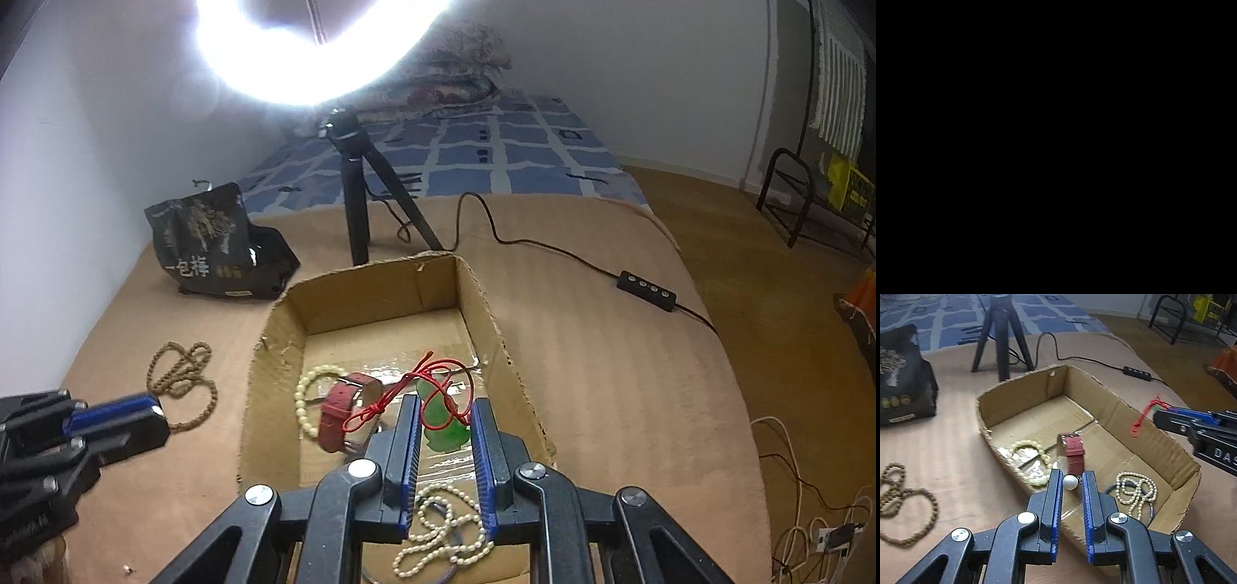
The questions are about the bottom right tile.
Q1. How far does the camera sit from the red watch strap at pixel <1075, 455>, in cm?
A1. 22.5

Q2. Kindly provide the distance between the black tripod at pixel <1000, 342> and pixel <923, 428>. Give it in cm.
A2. 17.5

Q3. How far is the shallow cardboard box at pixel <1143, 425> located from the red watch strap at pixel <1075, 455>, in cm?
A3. 11.6

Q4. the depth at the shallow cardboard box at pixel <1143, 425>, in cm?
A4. 27.6

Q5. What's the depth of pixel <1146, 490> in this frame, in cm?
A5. 26.2

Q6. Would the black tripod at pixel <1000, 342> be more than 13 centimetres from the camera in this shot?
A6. Yes

